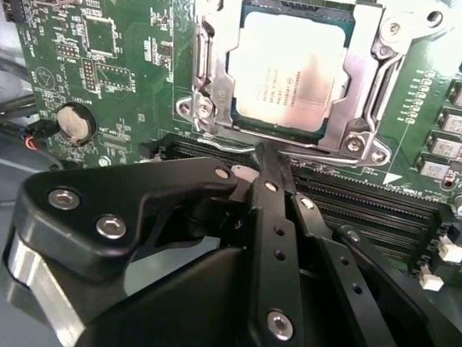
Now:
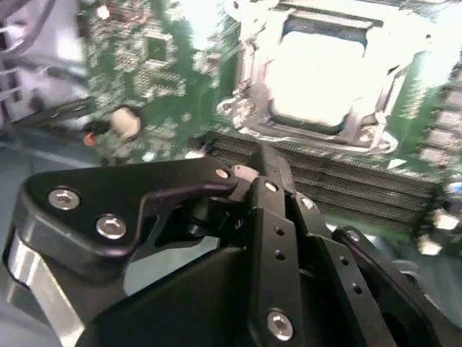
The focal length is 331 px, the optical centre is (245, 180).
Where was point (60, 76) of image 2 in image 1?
[3, 68]
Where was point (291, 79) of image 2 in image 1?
[257, 72]
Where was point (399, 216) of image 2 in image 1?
[395, 240]
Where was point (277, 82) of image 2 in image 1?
[242, 75]
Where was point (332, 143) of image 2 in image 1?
[313, 152]
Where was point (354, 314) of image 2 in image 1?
on the gripper
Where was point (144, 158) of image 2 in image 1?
[100, 164]
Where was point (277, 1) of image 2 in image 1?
out of view
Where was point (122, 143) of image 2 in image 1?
[74, 147]
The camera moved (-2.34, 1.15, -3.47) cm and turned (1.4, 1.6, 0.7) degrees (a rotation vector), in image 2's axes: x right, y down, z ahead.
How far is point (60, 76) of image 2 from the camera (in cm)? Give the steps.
In image 1: (3, 68)
Lens distortion: small
Corrected for the turn = (3, 68) rotated by (-1.4, -1.6, -0.7) degrees = (-11, 78)
Disparity in x = -11 - 60 = -71 px
Pixels from centre = -11 - 245 = -256 px
Depth = (focal length * move right - pixels from centre * move ahead) / disparity = (331 * (-2.34) - (-256) * (-3.47)) / (-71) = (-774.54 - 888.32) / (-71) = -1662.86 / (-71) = 23.4 cm
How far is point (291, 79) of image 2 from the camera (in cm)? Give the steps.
In image 1: (257, 72)
Lens distortion: small
Corrected for the turn = (257, 72) rotated by (-1.4, -1.6, -0.7) degrees = (246, 81)
Disparity in x = 246 - 291 = -45 px
Pixels from centre = 246 - 245 = 1 px
Depth = (focal length * move right - pixels from centre * move ahead) / disparity = (331 * (-2.34) - 1 * (-3.47)) / (-45) = (-774.54 - (-3.47)) / (-45) = -771.07 / (-45) = 17.1 cm
